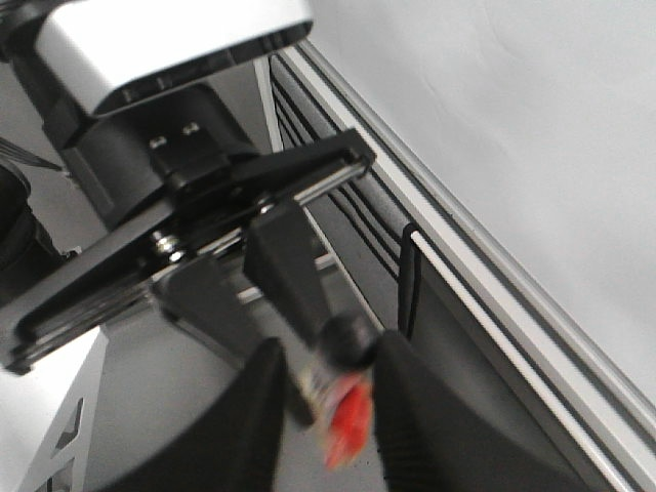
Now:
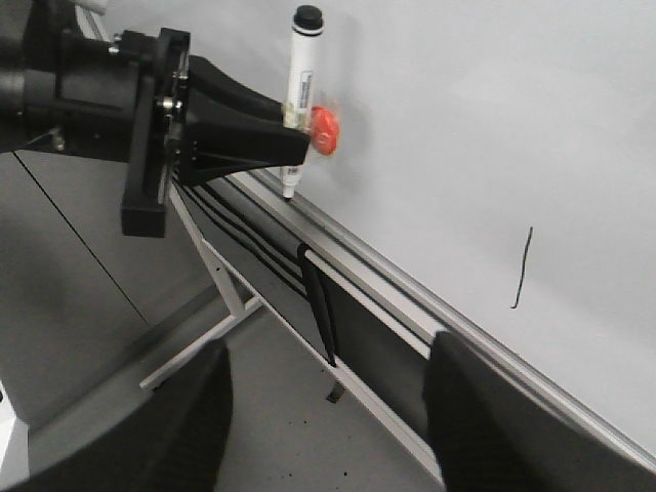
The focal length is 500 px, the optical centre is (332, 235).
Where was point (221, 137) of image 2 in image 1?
moved
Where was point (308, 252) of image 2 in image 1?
[414, 233]
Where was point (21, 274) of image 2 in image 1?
hidden
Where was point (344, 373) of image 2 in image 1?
hidden
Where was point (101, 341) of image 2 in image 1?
hidden
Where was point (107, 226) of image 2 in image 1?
hidden
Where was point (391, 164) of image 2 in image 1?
[579, 169]
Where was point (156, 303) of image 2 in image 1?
hidden
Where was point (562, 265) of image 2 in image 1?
out of view
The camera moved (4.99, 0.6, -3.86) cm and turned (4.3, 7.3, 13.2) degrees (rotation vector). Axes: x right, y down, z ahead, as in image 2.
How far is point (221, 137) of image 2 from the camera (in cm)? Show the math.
Match in image 1: it moved, so can't triangulate
Depth by eye ≈ 26.0 cm
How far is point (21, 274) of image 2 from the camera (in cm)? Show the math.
Match in image 1: hidden, so can't triangulate
Depth by eye ≈ 97.1 cm
